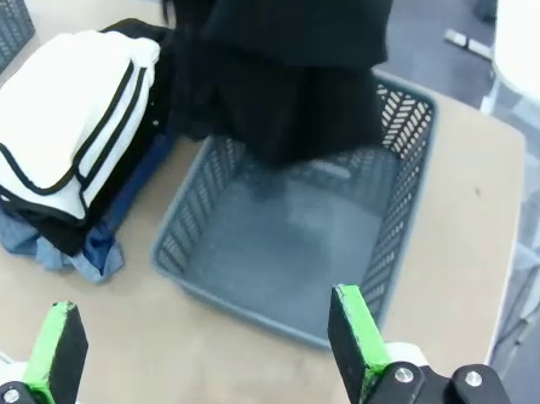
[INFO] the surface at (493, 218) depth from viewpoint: 0.557 metres
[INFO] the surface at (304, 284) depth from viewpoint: 0.510 metres
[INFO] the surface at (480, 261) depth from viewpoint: 0.532 metres
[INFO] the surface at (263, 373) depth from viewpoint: 0.471 metres
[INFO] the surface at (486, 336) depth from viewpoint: 0.494 metres
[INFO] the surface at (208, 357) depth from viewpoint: 0.475 metres
